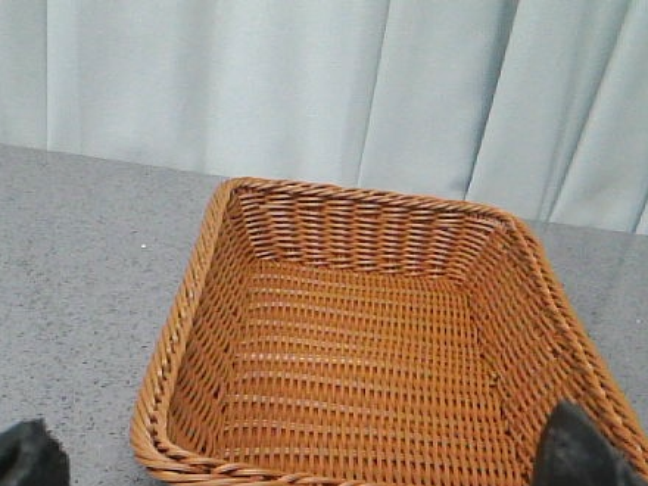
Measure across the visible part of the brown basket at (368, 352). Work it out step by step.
Physical size: about 24.4 cm
Opposite edges: (155, 352), (616, 386)
Size in the image = sqrt((616 - 155)^2 + (386 - 352)^2) = 462 px
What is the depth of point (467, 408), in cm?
44.7
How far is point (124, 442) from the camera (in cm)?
39.7
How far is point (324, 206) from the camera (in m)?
0.572
